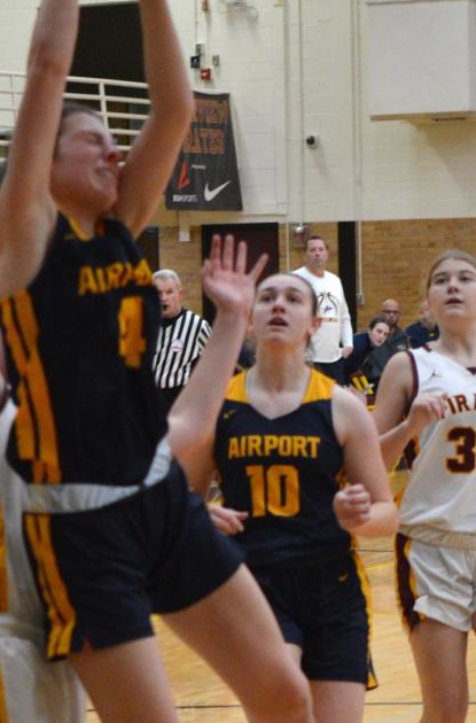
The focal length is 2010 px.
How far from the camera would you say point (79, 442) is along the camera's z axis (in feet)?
10.9

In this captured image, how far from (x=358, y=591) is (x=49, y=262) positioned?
6.44 feet

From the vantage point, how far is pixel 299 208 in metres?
24.0

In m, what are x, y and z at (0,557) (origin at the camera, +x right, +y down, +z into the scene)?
(-0.41, 0.34, 3.44)

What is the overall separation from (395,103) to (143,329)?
19497mm

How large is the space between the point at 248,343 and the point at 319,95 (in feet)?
34.4

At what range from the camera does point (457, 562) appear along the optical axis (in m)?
5.62

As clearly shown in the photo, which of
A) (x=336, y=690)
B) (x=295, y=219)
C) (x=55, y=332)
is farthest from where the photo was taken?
(x=295, y=219)

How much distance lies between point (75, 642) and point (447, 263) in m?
2.53

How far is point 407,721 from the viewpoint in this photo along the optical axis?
822 cm

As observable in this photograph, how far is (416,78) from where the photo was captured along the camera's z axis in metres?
22.5

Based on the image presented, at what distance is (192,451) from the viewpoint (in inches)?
177

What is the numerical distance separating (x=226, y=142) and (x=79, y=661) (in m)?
20.7

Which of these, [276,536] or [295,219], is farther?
[295,219]

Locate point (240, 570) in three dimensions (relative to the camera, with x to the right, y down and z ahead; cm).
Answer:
(0, 37, 352)

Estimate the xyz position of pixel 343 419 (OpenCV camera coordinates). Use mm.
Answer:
(263, 145, 5025)

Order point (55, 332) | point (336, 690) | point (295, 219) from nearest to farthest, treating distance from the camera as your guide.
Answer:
1. point (55, 332)
2. point (336, 690)
3. point (295, 219)

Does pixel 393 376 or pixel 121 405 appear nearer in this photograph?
pixel 121 405

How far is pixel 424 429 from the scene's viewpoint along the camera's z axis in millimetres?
5642

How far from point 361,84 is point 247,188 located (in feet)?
6.25

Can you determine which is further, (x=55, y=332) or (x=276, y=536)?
(x=276, y=536)

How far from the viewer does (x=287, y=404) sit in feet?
16.6

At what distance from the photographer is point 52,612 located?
3381 millimetres
